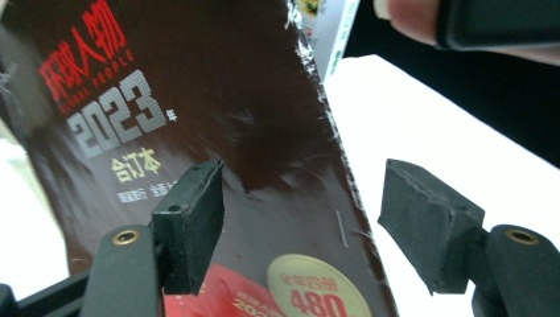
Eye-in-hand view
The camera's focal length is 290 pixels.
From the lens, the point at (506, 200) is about 360 mm away.
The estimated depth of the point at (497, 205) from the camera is 352 mm.
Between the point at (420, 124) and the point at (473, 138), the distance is 83 mm.
